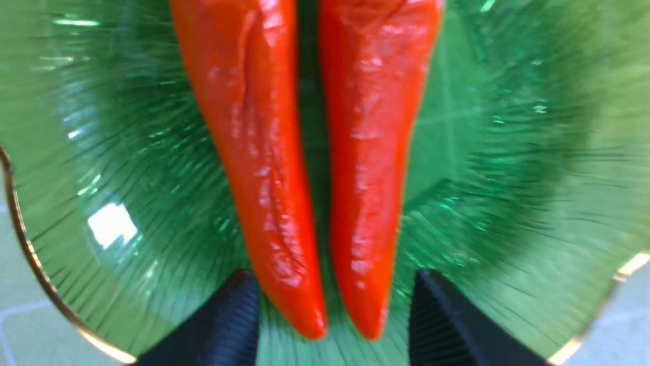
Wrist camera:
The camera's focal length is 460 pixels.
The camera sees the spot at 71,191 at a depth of 16.4cm.
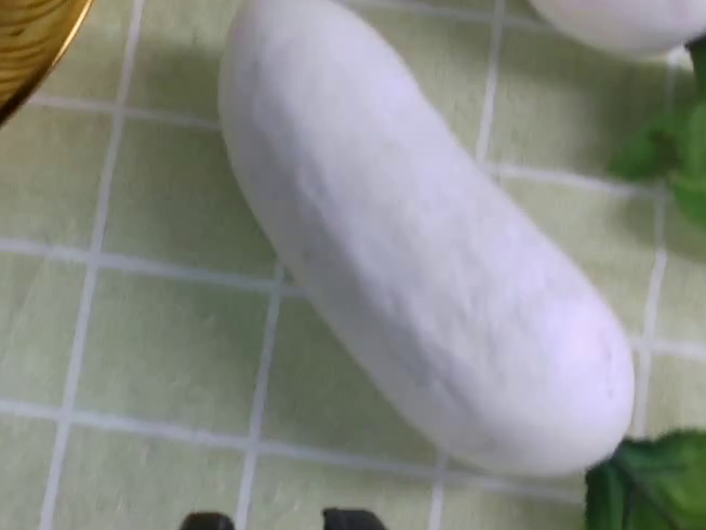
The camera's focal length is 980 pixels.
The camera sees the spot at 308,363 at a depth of 25.1cm.
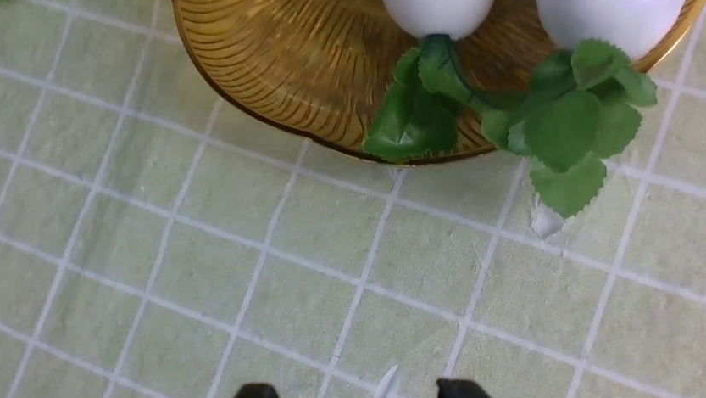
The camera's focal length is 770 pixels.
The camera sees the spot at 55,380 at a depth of 36.3cm.
